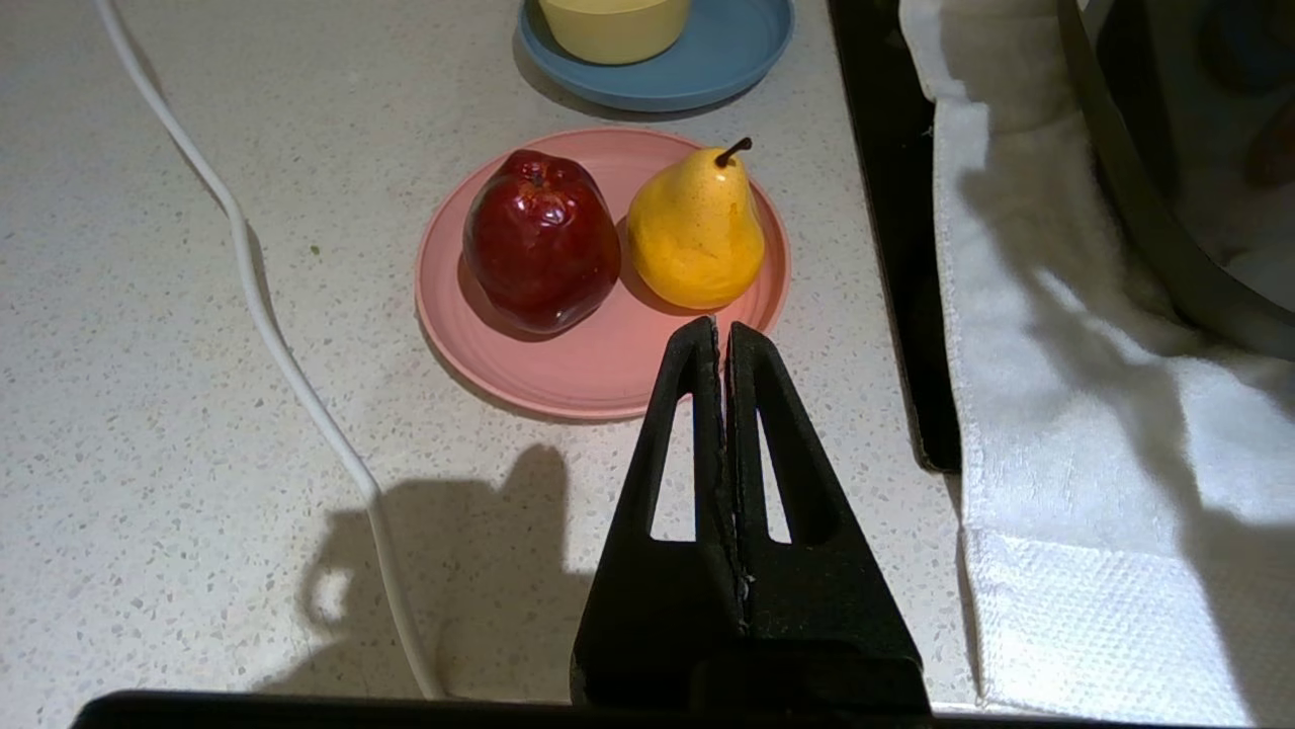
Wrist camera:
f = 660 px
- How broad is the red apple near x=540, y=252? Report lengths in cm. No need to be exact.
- 7 cm.
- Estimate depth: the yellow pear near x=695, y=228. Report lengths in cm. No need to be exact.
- 30 cm.
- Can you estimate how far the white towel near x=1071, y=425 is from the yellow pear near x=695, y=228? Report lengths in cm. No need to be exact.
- 20 cm.
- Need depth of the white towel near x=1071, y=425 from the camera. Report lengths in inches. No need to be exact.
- 12 in.
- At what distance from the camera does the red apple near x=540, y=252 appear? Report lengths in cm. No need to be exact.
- 29 cm.
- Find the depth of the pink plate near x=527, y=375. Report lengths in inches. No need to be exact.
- 13 in.
